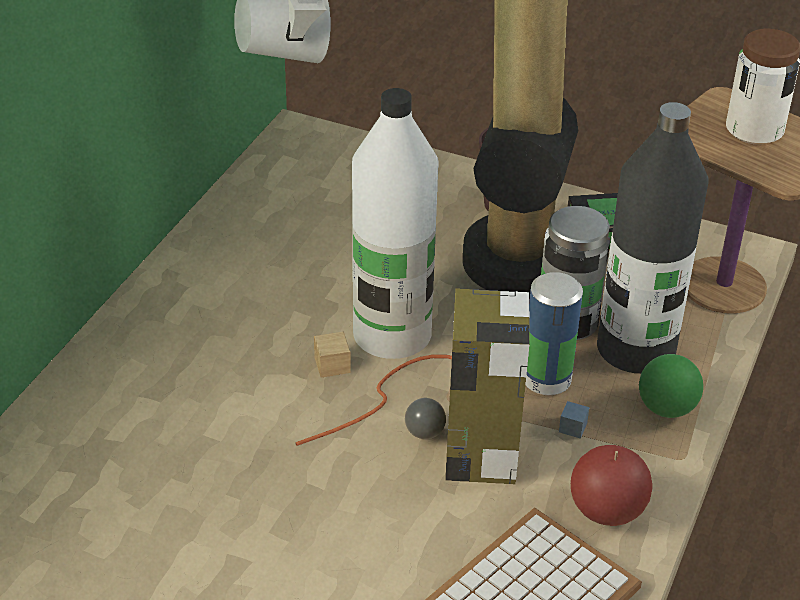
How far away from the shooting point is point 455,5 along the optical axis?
11.652 ft

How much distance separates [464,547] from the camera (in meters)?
1.405

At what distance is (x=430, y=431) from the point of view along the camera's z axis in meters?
1.489

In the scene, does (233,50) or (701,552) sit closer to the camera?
(233,50)

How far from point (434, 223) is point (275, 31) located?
0.272 m

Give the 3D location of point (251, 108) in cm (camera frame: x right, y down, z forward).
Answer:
(-19.2, -24.7, 188.9)

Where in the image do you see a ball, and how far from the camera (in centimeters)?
[425,418], 148.5 centimeters

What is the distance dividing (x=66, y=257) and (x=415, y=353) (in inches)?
15.40

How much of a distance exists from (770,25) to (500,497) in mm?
2355

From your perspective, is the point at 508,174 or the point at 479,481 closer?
the point at 479,481

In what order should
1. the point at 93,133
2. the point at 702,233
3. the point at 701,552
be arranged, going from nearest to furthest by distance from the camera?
the point at 93,133 → the point at 702,233 → the point at 701,552

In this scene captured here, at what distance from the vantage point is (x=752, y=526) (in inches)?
90.92

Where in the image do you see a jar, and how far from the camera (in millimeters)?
[763, 86], 1509 millimeters

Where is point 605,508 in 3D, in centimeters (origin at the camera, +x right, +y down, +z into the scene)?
(19.5, 19.8, 138.7)

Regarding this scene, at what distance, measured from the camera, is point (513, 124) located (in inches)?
61.62

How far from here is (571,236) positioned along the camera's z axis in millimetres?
1542

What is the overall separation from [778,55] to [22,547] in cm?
89.5

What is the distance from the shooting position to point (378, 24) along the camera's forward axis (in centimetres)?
347.6

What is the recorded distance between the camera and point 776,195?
4.925 ft
